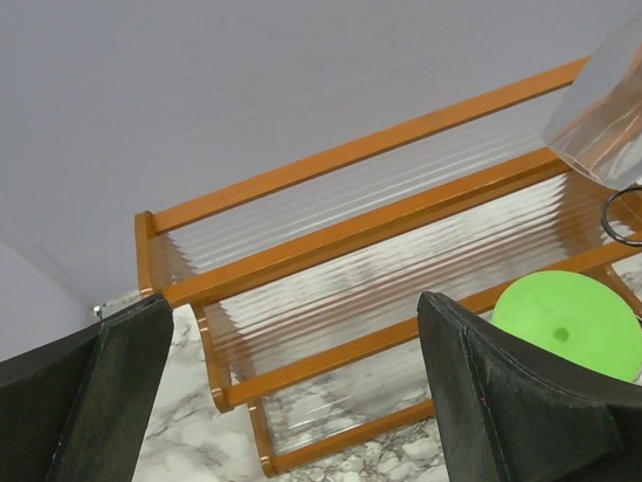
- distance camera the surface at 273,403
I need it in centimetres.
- About 59.9 cm.
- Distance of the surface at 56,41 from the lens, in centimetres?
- Depth: 45.4 cm.
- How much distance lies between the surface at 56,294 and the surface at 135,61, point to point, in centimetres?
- 39.2 cm
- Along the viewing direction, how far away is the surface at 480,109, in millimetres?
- It's roughly 431 mm from the lens.
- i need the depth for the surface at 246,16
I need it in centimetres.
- Roughly 49.0 cm.
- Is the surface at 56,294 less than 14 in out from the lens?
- no
